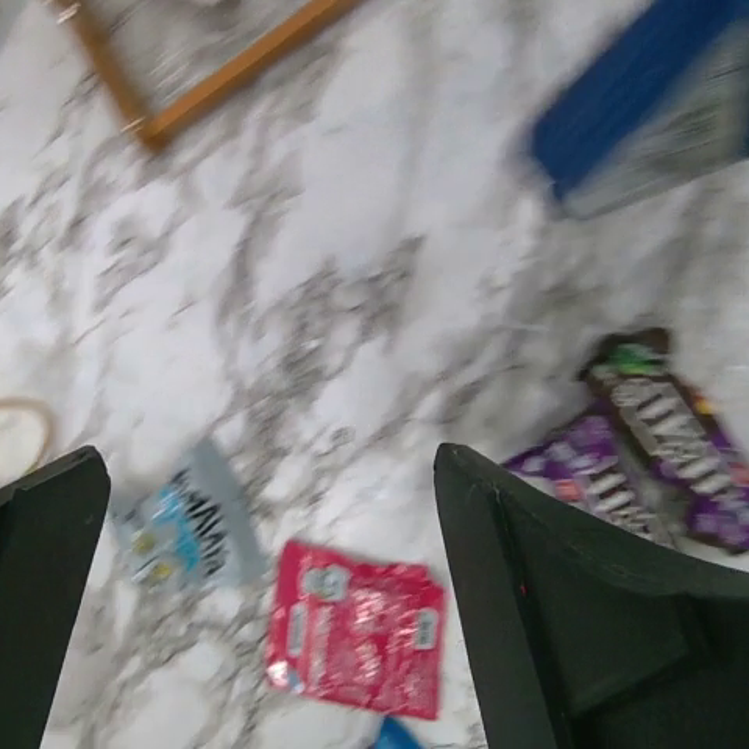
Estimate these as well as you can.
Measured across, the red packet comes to 10.1 centimetres.
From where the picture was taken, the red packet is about 35.7 centimetres away.
